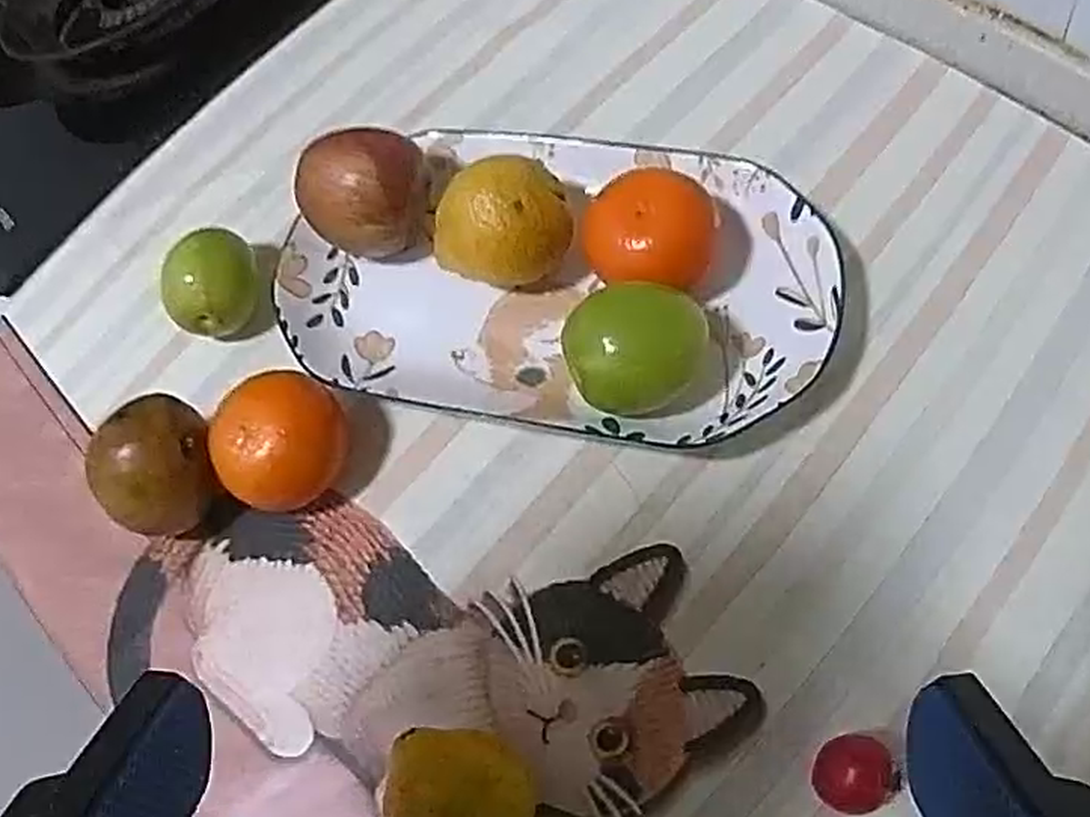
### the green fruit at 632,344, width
about 6 cm

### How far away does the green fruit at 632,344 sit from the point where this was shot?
about 37 cm

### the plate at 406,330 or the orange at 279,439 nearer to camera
the orange

